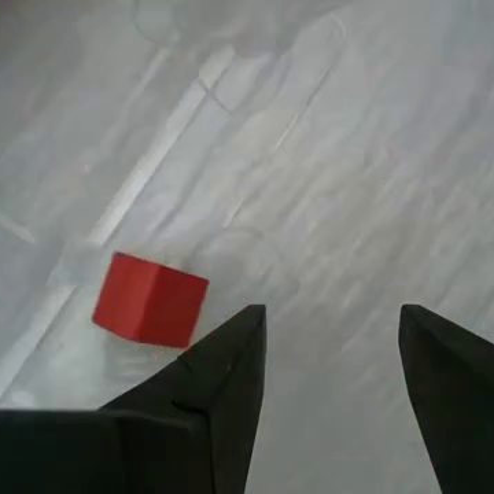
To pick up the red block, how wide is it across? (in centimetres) about 4.0 cm
